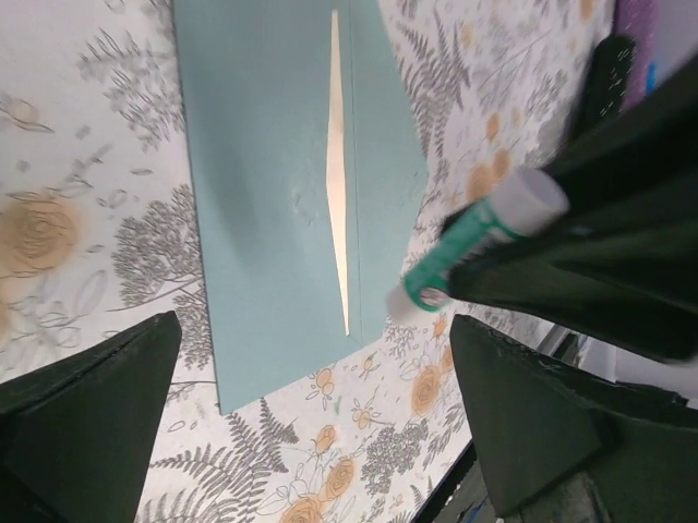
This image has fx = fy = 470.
Operator: How far away from the viewer does the point at column 53, row 367 sit? Round it. Tell me briefly.
Robot: Approximately 9 cm.
Operator: Is the distance from the camera to the point at column 139, row 175 smaller than the distance from the camera to the point at column 527, row 72?
Robot: yes
Operator: Determine the distance from the point at column 139, row 175 to the point at column 527, row 72. Round it. Tell me briefly.
Robot: Roughly 38 cm in a straight line.
Operator: Give the depth of the point at column 361, row 267 relative to the camera. Round it. Tell me briefly.
Robot: Depth: 30 cm.
